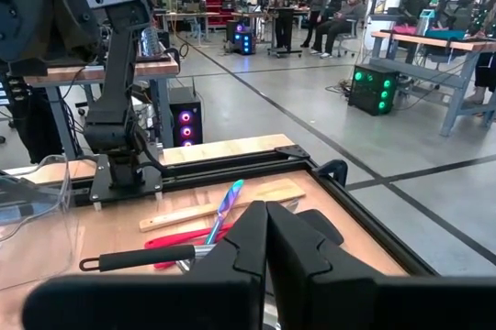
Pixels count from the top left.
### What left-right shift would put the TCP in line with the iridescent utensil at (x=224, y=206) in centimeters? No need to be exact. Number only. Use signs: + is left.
+4

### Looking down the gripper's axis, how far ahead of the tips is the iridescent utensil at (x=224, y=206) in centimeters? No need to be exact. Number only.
35

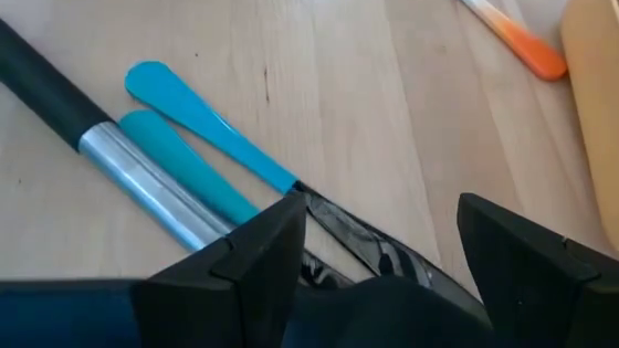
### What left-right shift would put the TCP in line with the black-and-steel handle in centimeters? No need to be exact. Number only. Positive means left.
+13

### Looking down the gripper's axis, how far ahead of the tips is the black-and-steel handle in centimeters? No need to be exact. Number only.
5

